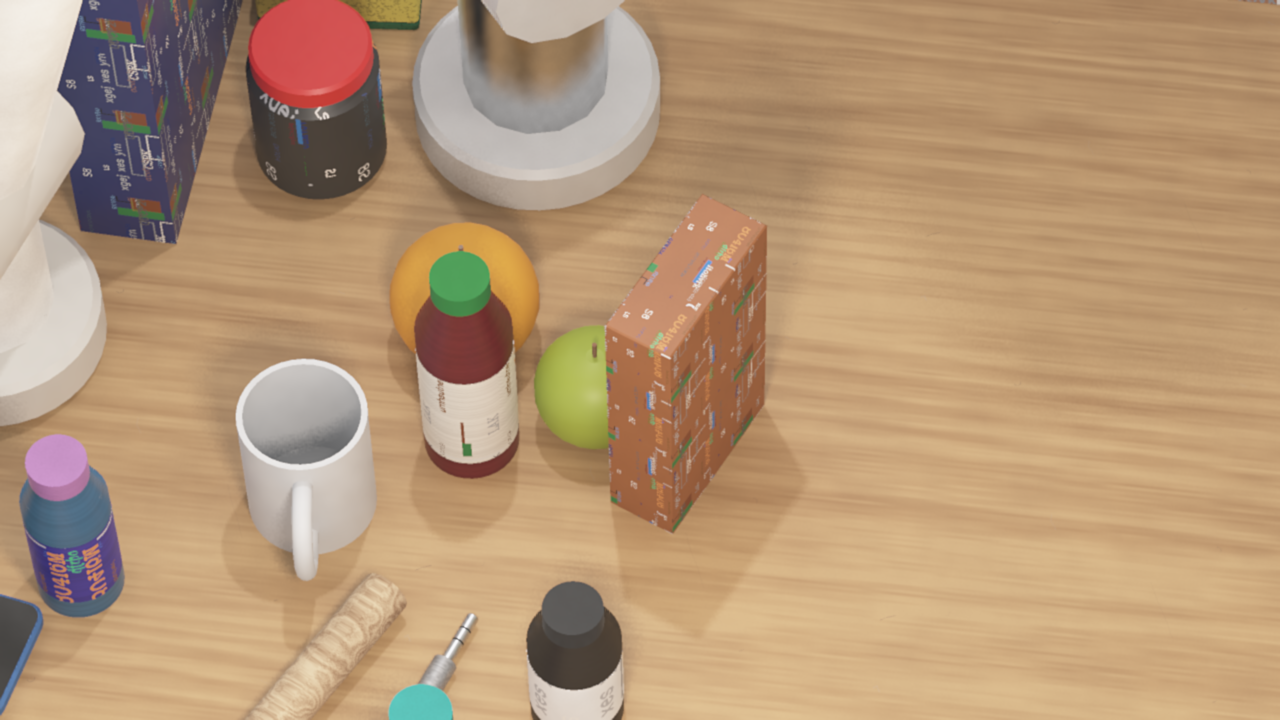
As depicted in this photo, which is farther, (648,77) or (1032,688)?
(648,77)

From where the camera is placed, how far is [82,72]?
246.4 centimetres

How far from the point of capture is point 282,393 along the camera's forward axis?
245.9 cm

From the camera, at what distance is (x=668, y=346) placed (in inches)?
92.36

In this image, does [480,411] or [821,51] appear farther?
[821,51]

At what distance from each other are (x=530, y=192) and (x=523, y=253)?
2.75 inches

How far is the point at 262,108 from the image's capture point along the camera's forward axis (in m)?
2.54

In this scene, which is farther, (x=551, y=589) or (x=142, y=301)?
(x=142, y=301)

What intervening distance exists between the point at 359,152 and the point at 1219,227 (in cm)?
45.5

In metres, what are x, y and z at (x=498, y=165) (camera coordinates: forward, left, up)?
(2.564, 0.074, 0.102)

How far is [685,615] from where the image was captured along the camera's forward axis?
2.45 m

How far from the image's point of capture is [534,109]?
2557 mm

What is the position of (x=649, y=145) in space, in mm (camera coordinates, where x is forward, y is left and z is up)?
(2604, -5, 114)

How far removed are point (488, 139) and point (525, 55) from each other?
0.07 m

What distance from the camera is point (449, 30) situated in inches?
102.86

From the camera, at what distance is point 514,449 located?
2.50 metres

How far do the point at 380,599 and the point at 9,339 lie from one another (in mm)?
242
